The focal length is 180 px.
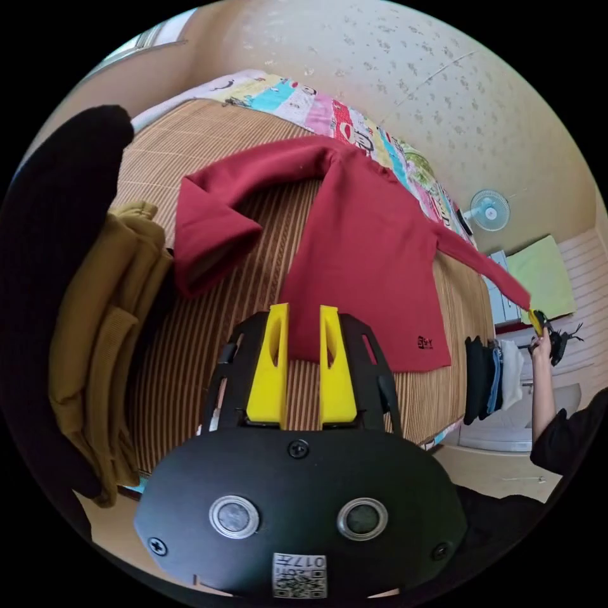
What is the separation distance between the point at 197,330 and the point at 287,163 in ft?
0.88

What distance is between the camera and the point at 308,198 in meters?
0.27

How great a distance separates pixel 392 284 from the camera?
0.31 meters

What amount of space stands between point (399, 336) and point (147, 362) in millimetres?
366

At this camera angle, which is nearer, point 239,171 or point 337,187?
point 239,171

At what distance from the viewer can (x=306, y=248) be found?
0.23 meters

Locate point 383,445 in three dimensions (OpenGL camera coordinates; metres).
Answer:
(0.026, -0.044, -0.046)

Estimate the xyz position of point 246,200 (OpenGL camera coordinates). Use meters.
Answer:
(-0.085, 0.155, -0.219)

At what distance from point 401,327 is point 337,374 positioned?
0.28m

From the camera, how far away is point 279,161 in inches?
8.48

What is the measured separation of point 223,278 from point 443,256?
27.55 inches

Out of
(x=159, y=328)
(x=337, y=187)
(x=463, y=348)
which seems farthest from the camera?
(x=463, y=348)

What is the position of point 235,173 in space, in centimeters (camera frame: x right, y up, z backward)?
(-10.1, 19.6, -20.0)

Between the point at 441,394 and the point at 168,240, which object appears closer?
the point at 168,240

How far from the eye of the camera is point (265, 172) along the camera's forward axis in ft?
0.67

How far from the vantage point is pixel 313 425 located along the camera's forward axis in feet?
0.64

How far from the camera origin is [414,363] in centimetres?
30.5

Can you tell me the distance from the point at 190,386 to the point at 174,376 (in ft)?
0.07

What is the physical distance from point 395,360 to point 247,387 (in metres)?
0.28

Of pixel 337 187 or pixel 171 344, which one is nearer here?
pixel 171 344

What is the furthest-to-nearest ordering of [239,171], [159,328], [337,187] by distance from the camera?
[337,187] > [239,171] > [159,328]

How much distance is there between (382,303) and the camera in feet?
0.94

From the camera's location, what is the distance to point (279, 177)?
22.3 cm
